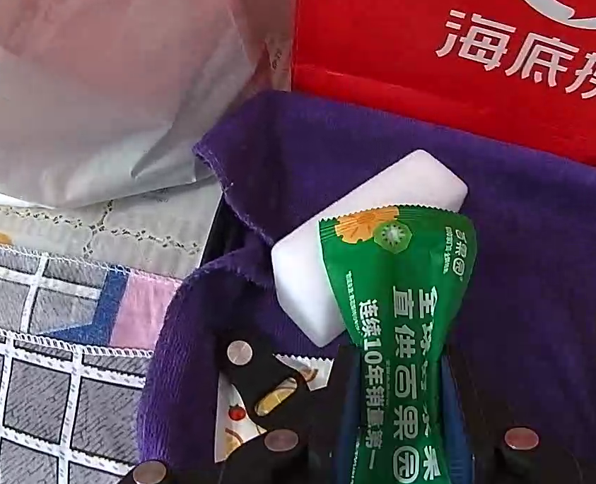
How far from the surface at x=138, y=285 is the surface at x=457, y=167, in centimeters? Approx. 16.8 centimeters.
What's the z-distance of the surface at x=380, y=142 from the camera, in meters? Approx. 0.210 meters.
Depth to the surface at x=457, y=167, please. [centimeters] Approx. 20.9 centimeters.
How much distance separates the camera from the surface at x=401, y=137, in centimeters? Approx. 20.8 centimeters.
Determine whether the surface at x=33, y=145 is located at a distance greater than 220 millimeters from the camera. No.
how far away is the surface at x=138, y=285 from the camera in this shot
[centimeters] Approx. 19.8 centimeters.
